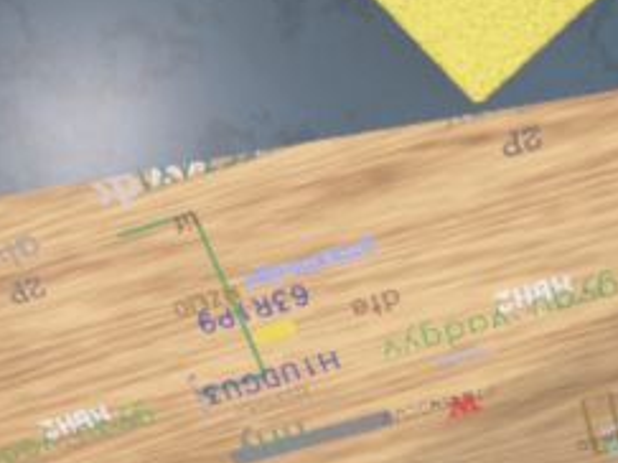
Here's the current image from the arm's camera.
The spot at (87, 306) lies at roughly 425 millimeters from the camera.
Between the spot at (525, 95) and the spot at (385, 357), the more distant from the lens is the spot at (385, 357).
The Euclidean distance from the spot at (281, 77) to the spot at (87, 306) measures 159 millimeters.
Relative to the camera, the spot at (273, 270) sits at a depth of 409 millimeters.
